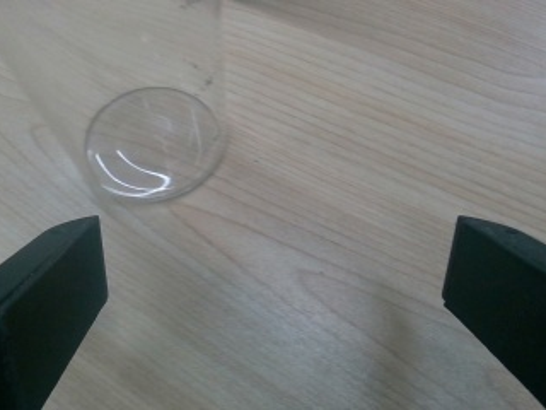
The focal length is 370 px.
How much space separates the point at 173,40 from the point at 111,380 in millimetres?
136

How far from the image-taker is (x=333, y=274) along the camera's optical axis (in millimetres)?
121

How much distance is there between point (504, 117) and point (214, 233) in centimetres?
12.6

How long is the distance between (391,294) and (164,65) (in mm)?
127

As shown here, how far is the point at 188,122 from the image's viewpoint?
0.479 ft

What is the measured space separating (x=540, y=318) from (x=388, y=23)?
0.505 ft

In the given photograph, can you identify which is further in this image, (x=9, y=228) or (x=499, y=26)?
(x=499, y=26)

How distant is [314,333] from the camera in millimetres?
112

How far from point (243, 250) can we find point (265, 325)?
2.5 cm

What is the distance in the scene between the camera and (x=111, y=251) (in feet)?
0.388

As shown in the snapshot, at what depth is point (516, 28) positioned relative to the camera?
184 mm

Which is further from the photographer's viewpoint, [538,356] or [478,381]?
[478,381]

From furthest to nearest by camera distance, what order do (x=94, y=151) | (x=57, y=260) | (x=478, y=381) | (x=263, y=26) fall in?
(x=263, y=26), (x=94, y=151), (x=478, y=381), (x=57, y=260)

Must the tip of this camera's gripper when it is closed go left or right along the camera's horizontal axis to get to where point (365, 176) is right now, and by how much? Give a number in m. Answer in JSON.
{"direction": "right", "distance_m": 0.035}

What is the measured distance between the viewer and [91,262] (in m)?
0.079

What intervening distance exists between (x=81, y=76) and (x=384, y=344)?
15.3 cm

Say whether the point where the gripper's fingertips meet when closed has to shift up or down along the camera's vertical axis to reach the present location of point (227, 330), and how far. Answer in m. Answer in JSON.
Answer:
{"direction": "down", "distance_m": 0.031}

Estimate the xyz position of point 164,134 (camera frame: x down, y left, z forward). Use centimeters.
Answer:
(-2.8, 4.3, 14.2)

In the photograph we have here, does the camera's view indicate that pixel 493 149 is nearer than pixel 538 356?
No

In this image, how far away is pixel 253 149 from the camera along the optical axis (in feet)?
0.464

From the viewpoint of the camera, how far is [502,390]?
0.109 m

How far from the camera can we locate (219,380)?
104 millimetres

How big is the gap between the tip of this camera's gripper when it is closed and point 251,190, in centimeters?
2.4

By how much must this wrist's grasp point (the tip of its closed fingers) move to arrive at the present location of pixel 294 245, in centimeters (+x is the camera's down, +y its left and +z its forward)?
(0.7, -0.8, 1.2)

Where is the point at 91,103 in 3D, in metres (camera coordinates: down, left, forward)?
(-0.042, 0.075, 0.146)

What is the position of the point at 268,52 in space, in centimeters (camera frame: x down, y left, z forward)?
(-6.9, 0.2, 16.7)

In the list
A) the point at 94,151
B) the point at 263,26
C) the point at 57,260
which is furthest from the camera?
the point at 263,26
